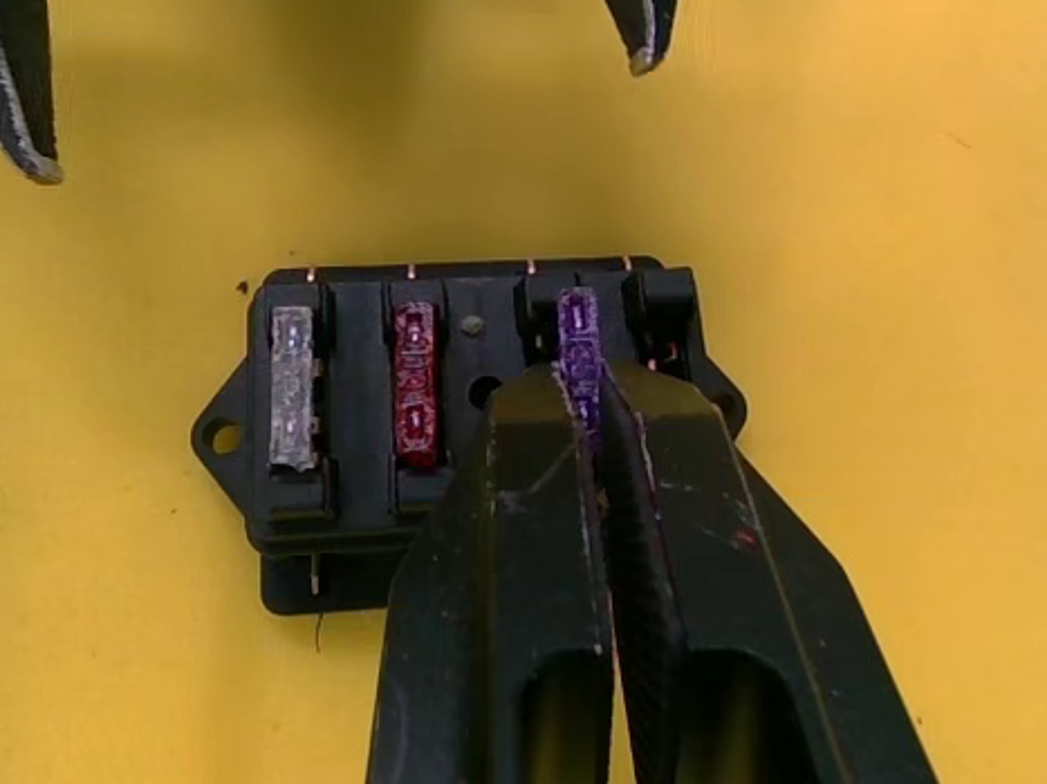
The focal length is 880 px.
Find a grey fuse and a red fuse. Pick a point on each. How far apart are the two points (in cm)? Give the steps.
Grey fuse: at (292, 388), depth ≈ 11.7 cm
Red fuse: at (415, 384), depth ≈ 12.0 cm
Gap in the image plane ≈ 1.6 cm
Depth gap = 12.0 - 11.7 = 0.3 cm
Straight-line distance = sqrt(gap in the image plane^2 + depth gap^2) = sqrt(1.6^2 + 0.3^2) = 1.6 cm
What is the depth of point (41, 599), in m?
0.121
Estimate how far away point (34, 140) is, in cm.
9.5
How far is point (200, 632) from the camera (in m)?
0.122
